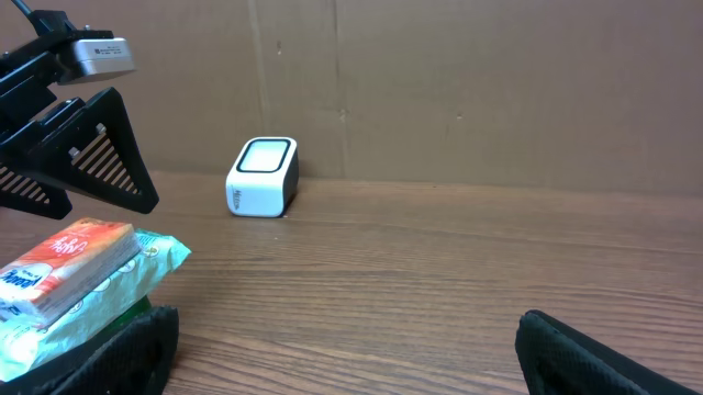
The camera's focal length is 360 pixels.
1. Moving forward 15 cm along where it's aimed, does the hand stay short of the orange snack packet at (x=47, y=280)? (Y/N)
N.
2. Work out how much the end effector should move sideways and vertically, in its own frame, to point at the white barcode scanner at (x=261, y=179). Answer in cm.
Go 12.6 cm to the left and 11.9 cm down.
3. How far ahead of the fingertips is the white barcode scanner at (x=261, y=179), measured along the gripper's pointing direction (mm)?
The white barcode scanner at (x=261, y=179): 402 mm.
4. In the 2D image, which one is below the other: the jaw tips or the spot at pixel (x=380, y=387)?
In the 2D image, the spot at pixel (x=380, y=387) is below the jaw tips.
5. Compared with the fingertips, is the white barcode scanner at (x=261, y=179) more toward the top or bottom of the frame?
The white barcode scanner at (x=261, y=179) is nearer the top of the frame than the fingertips.
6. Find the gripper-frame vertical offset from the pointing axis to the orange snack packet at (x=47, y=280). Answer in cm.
For the arm to point straight at the orange snack packet at (x=47, y=280), its up/down shift in the gripper frame is 6.2 cm down.
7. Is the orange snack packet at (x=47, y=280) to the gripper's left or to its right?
From what I can see, left.
